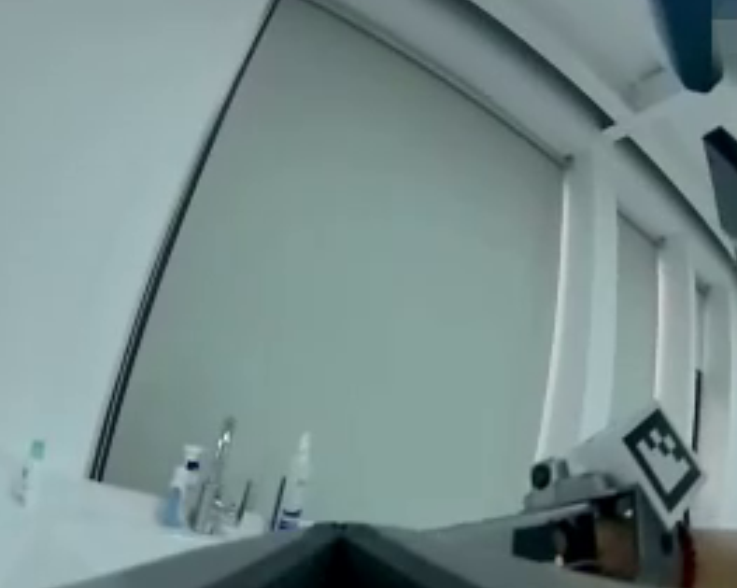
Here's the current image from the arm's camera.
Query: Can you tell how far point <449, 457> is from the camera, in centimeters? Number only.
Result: 133.4
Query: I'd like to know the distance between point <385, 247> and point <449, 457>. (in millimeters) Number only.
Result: 733
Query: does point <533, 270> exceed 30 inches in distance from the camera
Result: Yes
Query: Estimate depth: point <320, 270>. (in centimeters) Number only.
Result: 130.1
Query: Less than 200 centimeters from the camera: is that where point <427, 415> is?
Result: Yes
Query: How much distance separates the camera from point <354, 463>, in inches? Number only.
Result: 47.7
